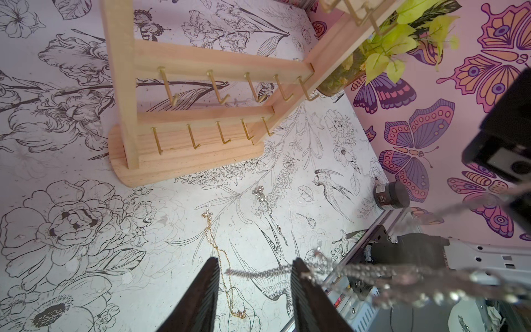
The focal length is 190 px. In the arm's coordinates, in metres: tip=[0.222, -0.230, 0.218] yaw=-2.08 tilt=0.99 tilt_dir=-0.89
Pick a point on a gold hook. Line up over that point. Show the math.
Gold hook: pixel (209, 72)
Spot straight below the gripper: (181, 258)
Error right in the image ≈ -0.030 m (measured parallel to the ground, though from here the point appears right of the landing spot)
Error up in the image ≈ 0.142 m
Image right, in the arm's axes = (cos(yaw), sin(yaw)) = (cos(-2.08), sin(-2.08)) = (-0.487, -0.873)
Image up, in the arm's axes = (-sin(yaw), cos(yaw)) = (0.873, -0.487)
Move = error right × image right + error up × image up = -0.030 × (-0.487, -0.873) + 0.142 × (0.873, -0.487) = (0.139, -0.043) m
Target = tip + move = (0.222, -0.230) + (0.139, -0.043) = (0.361, -0.273) m
Length of the move = √(0.139² + (-0.043)²) = 0.145 m
Lined up to begin with (within 0.02 m)? 0.145 ≥ 0.02, so no
